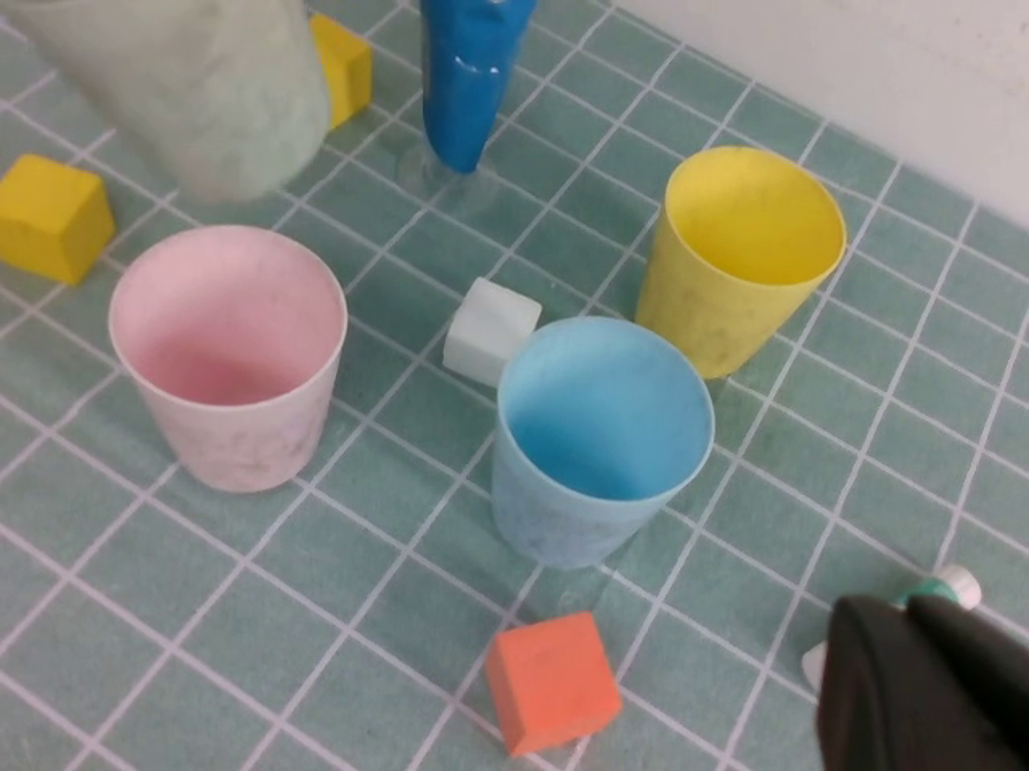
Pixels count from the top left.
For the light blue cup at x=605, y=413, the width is 0.10 m.
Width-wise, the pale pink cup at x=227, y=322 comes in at 0.08 m.
